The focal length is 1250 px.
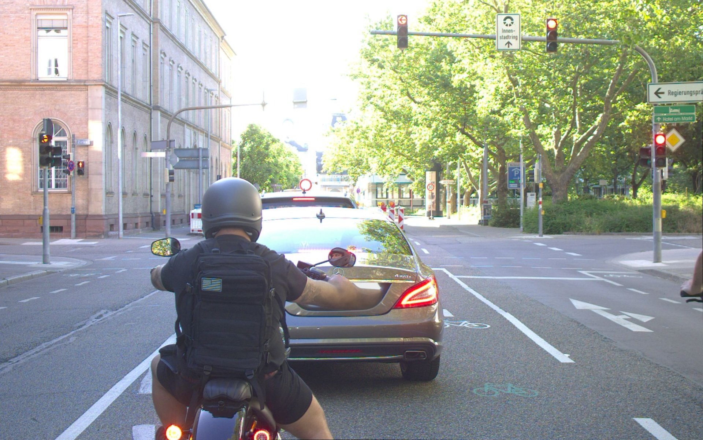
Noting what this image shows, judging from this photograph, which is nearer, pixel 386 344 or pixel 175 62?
pixel 386 344

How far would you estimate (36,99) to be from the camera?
1903 inches

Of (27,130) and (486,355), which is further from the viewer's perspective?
(27,130)

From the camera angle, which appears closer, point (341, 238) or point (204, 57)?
point (341, 238)

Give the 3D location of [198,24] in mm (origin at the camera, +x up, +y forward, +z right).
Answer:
(11041, 72941, -8760)

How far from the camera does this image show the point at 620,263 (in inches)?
1221

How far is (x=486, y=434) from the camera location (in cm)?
819

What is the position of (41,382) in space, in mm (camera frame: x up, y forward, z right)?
(-1423, 10804, -2652)

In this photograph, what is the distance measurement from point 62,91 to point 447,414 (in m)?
41.5

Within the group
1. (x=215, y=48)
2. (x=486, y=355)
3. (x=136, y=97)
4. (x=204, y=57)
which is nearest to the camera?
(x=486, y=355)

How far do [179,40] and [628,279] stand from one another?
43035mm

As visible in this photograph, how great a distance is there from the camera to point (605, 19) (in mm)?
48542

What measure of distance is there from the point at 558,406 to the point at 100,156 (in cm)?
4074

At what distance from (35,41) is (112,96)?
3.62 meters

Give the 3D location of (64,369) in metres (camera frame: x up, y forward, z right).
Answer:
(-1.40, 11.52, -2.61)

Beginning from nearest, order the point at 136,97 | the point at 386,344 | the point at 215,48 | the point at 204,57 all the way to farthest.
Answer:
the point at 386,344 → the point at 136,97 → the point at 204,57 → the point at 215,48

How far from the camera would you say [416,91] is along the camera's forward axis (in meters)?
76.3

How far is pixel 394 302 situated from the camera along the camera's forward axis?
9309 mm

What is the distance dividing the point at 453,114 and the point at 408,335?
6341 cm

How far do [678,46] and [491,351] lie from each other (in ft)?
134

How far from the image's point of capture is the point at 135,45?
177ft

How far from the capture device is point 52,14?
48.4 metres

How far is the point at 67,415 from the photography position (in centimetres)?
893
